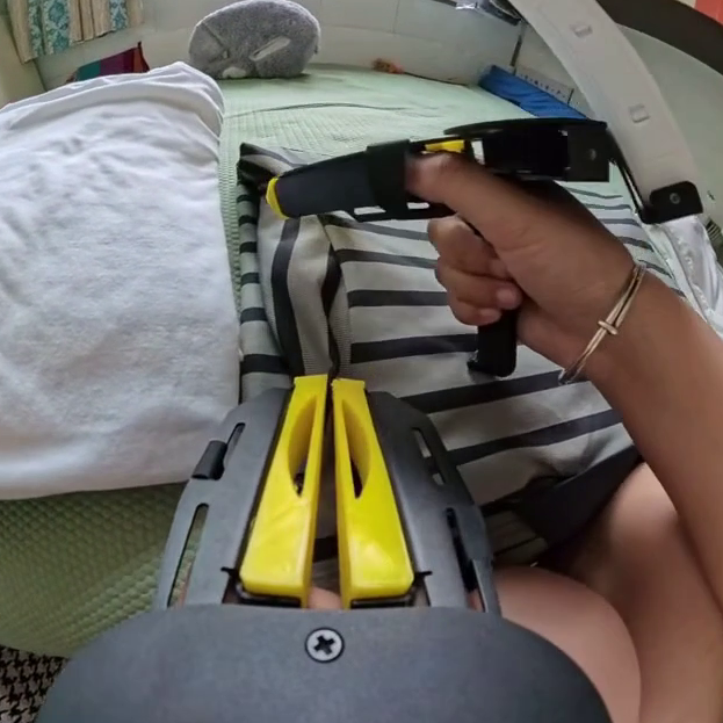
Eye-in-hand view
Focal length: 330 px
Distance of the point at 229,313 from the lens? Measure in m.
The depth is 0.16 metres.
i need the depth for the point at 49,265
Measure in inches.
Looks like 4 inches.
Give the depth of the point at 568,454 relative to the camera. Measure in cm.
It's 16 centimetres away.
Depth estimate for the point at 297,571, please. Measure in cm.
Around 6 centimetres.
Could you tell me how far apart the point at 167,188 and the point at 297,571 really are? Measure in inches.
roughly 8 inches
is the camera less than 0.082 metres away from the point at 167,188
No.
